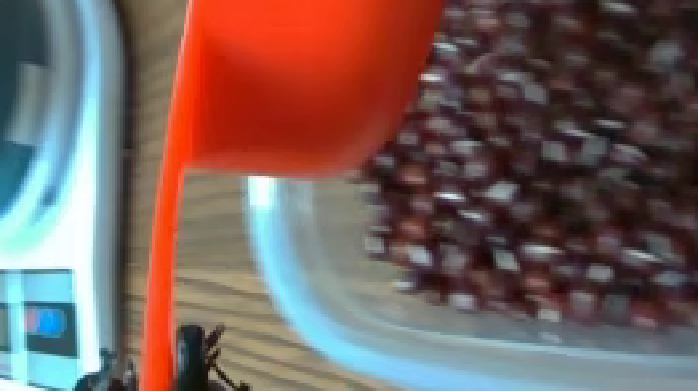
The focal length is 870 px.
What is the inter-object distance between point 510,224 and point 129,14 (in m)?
0.267

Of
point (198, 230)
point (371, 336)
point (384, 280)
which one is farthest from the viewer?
point (198, 230)

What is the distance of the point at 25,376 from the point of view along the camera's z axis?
40.8 centimetres

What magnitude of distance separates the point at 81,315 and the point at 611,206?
25.4 cm

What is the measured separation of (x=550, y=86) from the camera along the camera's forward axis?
18.7 centimetres

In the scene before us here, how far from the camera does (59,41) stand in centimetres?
36.8

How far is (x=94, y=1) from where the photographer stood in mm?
385

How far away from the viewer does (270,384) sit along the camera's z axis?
0.303m

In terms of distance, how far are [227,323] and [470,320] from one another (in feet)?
0.489

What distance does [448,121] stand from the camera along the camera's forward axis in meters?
0.201

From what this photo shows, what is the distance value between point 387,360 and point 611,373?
0.042 metres

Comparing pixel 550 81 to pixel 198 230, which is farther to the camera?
pixel 198 230

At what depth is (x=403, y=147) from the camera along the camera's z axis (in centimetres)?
20.7

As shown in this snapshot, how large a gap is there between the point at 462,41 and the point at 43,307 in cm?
26.8

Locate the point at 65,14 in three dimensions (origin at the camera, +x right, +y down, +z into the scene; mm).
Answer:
(-129, -82, 375)

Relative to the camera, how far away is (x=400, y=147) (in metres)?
0.208

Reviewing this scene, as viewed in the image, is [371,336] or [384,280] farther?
[384,280]

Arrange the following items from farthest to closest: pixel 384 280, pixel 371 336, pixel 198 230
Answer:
pixel 198 230 → pixel 384 280 → pixel 371 336

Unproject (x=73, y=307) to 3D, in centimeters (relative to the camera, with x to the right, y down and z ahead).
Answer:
(-12.1, 5.0, 37.1)

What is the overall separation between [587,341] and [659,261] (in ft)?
0.068

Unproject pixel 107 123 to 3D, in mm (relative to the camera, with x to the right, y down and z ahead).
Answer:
(-107, -31, 373)

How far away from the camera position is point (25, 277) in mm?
406
